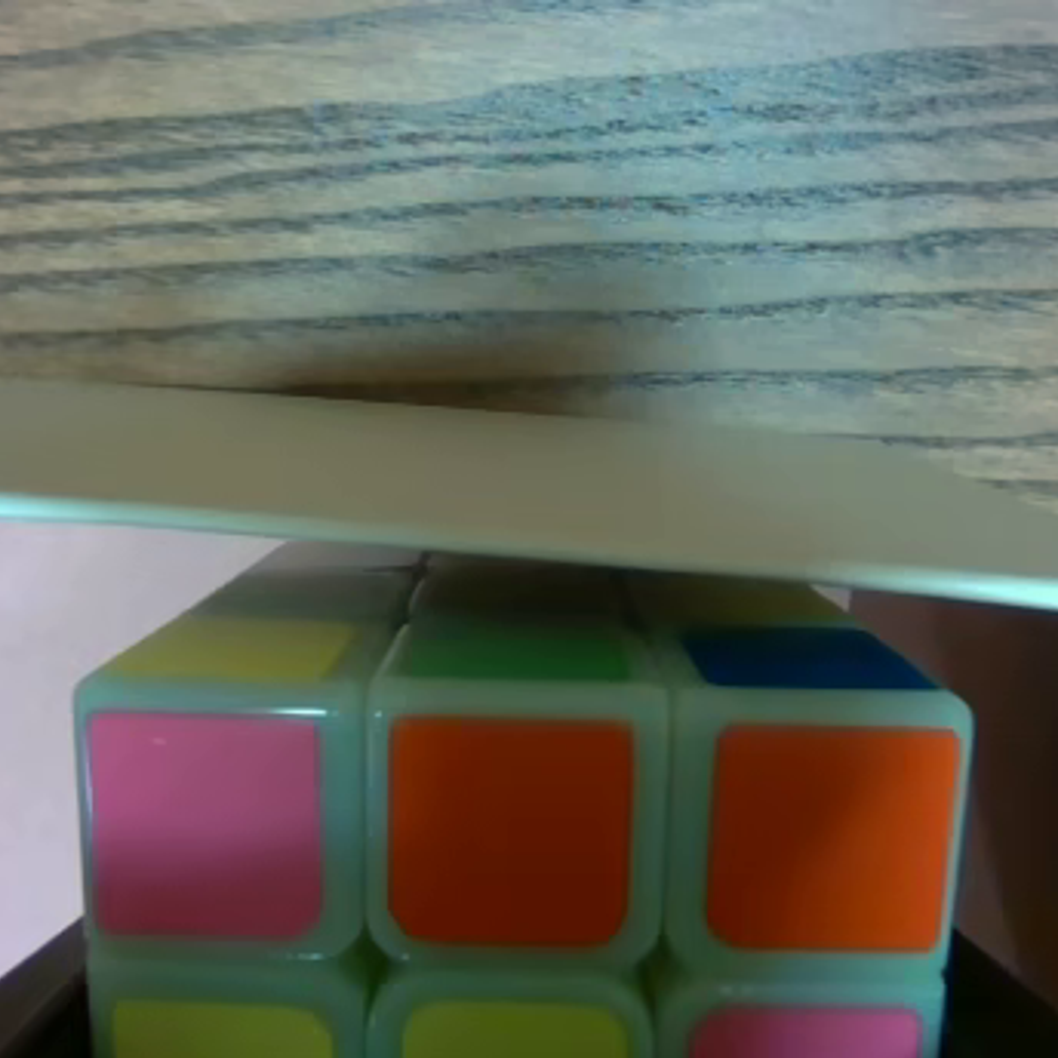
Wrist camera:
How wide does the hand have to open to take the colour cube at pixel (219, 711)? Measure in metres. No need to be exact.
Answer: Approx. 0.02 metres.
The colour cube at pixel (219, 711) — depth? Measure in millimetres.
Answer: Approx. 61 millimetres.
